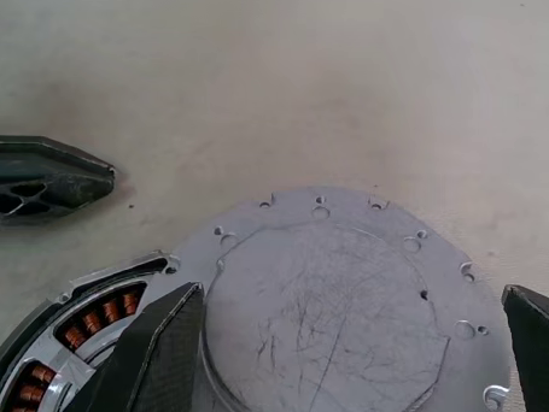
Please determine how far apart pixel 422,290 and the lid at 326,327 are.
Approximately 0.023 m
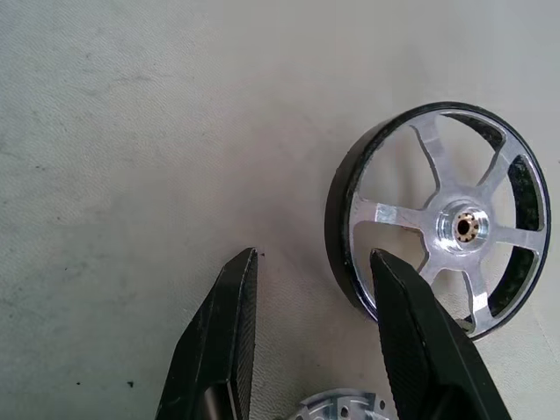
Please determine how far apart pixel 473,242 and the spoked rotor at 437,219 are.
Approximately 0.014 m
